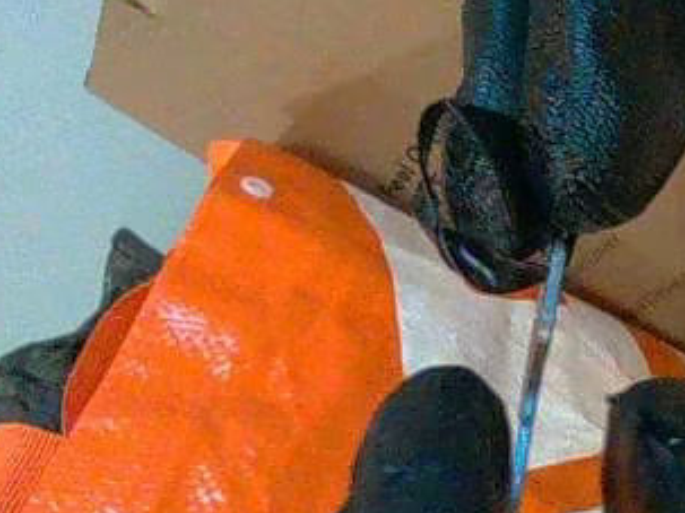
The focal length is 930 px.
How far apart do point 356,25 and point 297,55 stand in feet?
0.100

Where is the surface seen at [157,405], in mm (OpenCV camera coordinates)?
(-50, 42, 262)

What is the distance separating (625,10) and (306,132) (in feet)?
1.059

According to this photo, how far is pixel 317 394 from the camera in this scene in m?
0.277

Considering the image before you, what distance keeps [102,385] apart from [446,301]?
0.394 ft

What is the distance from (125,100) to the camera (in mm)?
437

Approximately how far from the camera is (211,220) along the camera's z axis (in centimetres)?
30.6

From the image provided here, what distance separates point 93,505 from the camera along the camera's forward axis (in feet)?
0.790

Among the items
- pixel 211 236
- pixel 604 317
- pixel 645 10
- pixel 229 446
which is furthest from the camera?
pixel 604 317

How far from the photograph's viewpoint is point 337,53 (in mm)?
378

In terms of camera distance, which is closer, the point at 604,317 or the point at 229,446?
the point at 229,446

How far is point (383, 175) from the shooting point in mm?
412

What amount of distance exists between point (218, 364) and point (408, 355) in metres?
0.062

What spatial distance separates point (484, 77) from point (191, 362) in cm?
18.7

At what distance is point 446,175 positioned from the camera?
0.099 metres

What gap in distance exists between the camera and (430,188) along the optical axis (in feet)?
0.334

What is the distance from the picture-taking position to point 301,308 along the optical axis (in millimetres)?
295

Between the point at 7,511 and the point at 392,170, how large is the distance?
22.0 cm

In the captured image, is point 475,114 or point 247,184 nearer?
point 475,114

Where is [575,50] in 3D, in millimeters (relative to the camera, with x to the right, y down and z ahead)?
(23, -20, 90)

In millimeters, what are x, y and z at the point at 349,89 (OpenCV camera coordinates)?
(4, -67, 388)

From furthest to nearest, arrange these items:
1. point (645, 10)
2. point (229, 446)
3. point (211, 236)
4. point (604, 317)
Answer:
point (604, 317) > point (211, 236) > point (229, 446) > point (645, 10)

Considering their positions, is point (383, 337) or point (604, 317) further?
point (604, 317)
